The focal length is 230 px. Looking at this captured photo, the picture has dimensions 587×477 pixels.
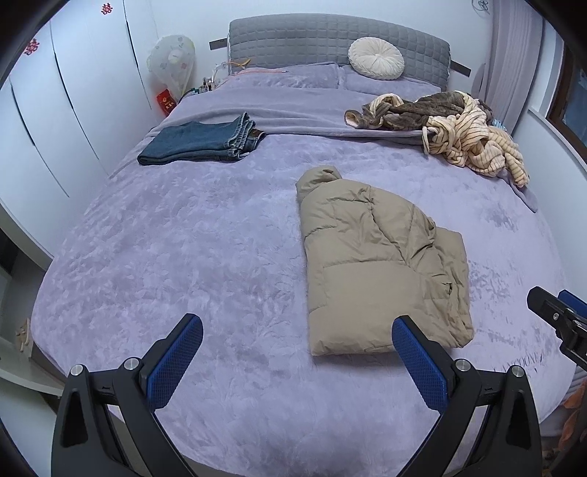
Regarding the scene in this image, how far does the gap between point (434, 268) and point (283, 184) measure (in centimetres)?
40.0

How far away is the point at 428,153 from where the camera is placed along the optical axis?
0.639m

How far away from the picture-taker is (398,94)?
99.5 cm

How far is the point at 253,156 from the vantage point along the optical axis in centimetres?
63.7

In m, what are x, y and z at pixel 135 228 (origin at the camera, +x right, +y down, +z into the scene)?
(-0.419, -0.055, 0.482)

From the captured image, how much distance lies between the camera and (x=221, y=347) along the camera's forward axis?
336mm

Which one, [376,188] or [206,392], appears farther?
[376,188]

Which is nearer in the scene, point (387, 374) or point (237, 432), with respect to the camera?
point (237, 432)

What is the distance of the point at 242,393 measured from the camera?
295 mm

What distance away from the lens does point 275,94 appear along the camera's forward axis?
2.926 ft

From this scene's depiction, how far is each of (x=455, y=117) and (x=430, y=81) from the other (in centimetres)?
101.2

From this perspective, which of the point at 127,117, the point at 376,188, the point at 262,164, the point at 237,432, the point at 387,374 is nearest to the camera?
the point at 237,432

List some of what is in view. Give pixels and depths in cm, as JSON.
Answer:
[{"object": "bed", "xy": [183, 257], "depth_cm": 44.1}]

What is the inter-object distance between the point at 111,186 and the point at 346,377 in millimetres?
898

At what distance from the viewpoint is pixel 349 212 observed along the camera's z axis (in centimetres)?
36.6

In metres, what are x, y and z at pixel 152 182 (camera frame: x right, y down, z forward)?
(-0.438, -0.206, 0.572)

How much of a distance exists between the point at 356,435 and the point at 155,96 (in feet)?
8.339

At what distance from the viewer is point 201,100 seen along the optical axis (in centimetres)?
91.2
